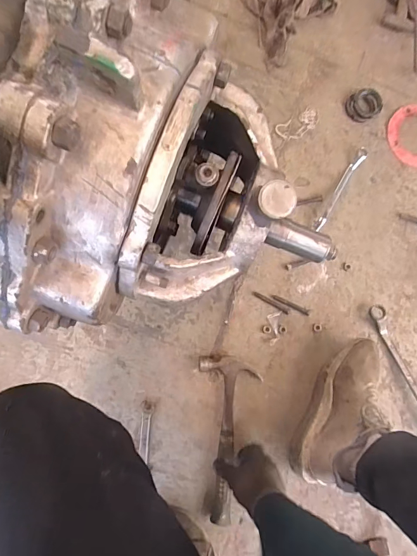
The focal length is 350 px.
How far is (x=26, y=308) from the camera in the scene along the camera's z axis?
39.7cm

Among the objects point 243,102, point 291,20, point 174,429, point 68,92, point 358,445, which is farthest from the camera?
point 291,20

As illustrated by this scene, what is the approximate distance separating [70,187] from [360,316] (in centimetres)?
66.9

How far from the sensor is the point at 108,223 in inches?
13.98

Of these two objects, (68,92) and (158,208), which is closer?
(68,92)

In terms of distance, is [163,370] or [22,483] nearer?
[22,483]

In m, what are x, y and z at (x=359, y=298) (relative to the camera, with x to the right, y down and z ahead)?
(0.336, 0.046, 0.785)

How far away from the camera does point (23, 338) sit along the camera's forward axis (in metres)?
0.693

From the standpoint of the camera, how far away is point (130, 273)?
41.2 cm

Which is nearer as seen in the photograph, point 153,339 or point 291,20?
point 153,339

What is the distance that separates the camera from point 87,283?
15.51 inches

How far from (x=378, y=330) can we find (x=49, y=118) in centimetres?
73.3

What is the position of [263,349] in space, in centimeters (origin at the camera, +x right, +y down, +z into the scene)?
(11.6, 15.2, 74.4)

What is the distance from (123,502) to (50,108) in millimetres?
397

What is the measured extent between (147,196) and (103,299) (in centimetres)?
13.8

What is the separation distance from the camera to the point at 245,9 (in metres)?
0.823

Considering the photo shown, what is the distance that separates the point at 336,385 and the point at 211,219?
443mm

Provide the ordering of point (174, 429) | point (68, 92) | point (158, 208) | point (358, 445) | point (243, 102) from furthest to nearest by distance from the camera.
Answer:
1. point (174, 429)
2. point (358, 445)
3. point (243, 102)
4. point (158, 208)
5. point (68, 92)

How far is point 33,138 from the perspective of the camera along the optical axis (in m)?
0.293

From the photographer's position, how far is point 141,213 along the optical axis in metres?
0.361

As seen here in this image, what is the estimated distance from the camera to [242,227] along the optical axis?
17.55 inches

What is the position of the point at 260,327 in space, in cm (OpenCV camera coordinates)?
(11.0, 10.6, 74.8)

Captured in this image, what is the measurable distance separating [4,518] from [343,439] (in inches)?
21.36
